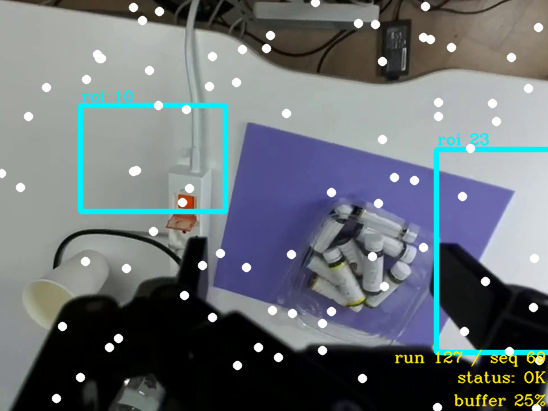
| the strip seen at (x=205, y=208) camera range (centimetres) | 55.3 |
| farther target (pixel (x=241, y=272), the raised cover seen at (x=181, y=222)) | pixel (x=241, y=272) |
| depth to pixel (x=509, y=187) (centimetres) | 51.4 |
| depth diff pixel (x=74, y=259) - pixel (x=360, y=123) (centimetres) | 10.2 |
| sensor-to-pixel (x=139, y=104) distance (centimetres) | 53.2 |
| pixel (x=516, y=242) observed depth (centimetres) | 54.0 |
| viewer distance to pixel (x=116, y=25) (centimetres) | 49.5 |
